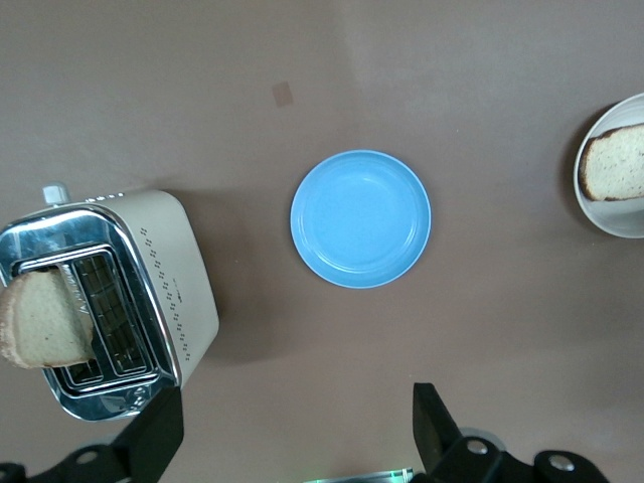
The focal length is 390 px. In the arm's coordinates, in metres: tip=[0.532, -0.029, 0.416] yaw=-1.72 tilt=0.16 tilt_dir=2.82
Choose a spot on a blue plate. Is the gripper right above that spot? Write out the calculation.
Blue plate: at (360, 211)
Where the gripper would land: (325, 219)
Gap right in the picture ≈ 0.051 m
Gap up in the picture ≈ 0.011 m
Picture right, in the arm's axes = (cos(yaw), sin(yaw)) = (cos(-1.72), sin(-1.72)) = (-0.149, -0.989)
Picture up, in the arm's axes = (-sin(yaw), cos(yaw)) = (0.989, -0.149)
Move = gap right × picture right + gap up × picture up = 0.051 × (-0.149, -0.989) + 0.011 × (0.989, -0.149) = (0.003, -0.052) m
Goal = tip + move = (0.532, -0.029) + (0.003, -0.052) = (0.535, -0.081) m
Length of the move = √(0.003² + (-0.052)²) = 0.052 m
Lined up (within 0.02 m)? 0.052 ≥ 0.02, so no
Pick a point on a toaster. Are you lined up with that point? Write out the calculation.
Toaster: at (124, 251)
Where the gripper would land: (325, 219)
Gap right in the picture ≈ -0.205 m
Gap up in the picture ≈ 0.003 m
Picture right, in the arm's axes = (cos(yaw), sin(yaw)) = (cos(-1.72), sin(-1.72)) = (-0.149, -0.989)
Picture up, in the arm's axes = (-sin(yaw), cos(yaw)) = (0.989, -0.149)
Move = gap right × picture right + gap up × picture up = -0.205 × (-0.149, -0.989) + 0.003 × (0.989, -0.149) = (0.034, 0.202) m
Goal = tip + move = (0.532, -0.029) + (0.034, 0.202) = (0.566, 0.173) m
Length of the move = √(0.034² + 0.202²) = 0.205 m
Lined up (within 0.02 m)? 0.205 ≥ 0.02, so no
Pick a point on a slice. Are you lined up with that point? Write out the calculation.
Slice: at (43, 332)
Where the gripper would land: (325, 219)
Gap right in the picture ≈ -0.283 m
Gap up in the picture ≈ -0.074 m
Picture right, in the arm's axes = (cos(yaw), sin(yaw)) = (cos(-1.72), sin(-1.72)) = (-0.149, -0.989)
Picture up, in the arm's axes = (-sin(yaw), cos(yaw)) = (0.989, -0.149)
Move = gap right × picture right + gap up × picture up = -0.283 × (-0.149, -0.989) + (-0.074) × (0.989, -0.149) = (-0.031, 0.291) m
Goal = tip + move = (0.532, -0.029) + (-0.031, 0.291) = (0.501, 0.262) m
Length of the move = √((-0.031)² + 0.291²) = 0.293 m
Lined up (within 0.02 m)? 0.293 ≥ 0.02, so no
